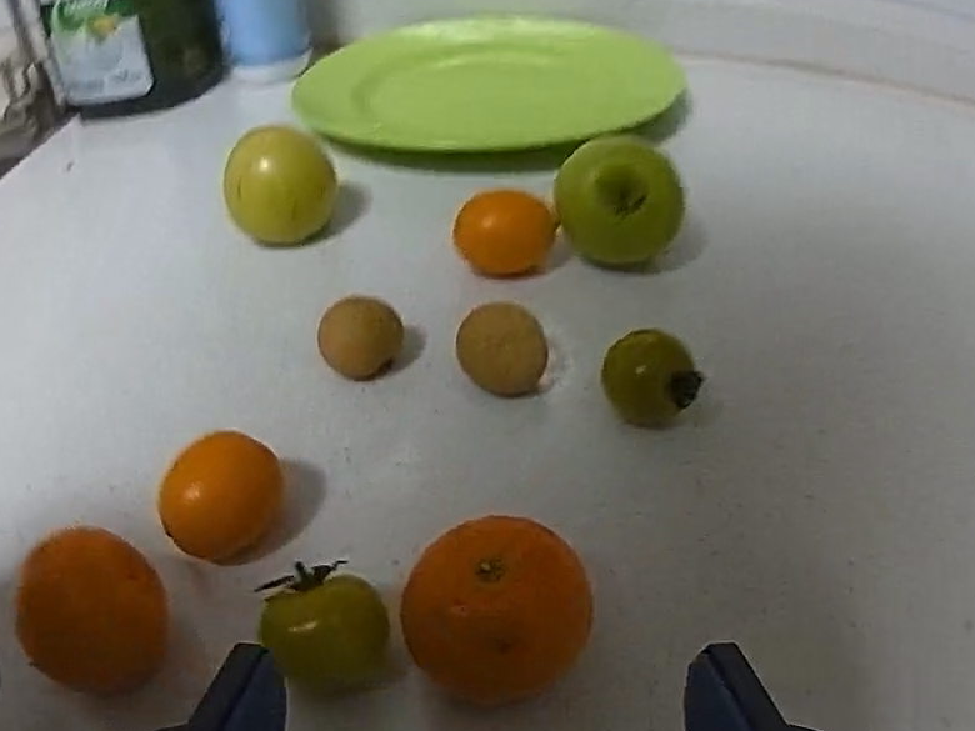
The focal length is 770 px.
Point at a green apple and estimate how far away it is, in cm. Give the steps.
Location: (615, 188)
Edges: (555, 200), (684, 200)
Size in pixels = 684 - 555 = 129 px
Physical size ≈ 4.8 cm
Depth = focal length · physical size / size in pixels = 770 · 4.8 / 129 = 28.7 cm
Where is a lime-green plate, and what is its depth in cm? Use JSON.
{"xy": [476, 80], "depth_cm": 43.2}
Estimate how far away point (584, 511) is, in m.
0.213
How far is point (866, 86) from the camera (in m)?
0.447
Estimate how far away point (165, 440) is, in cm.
24.0
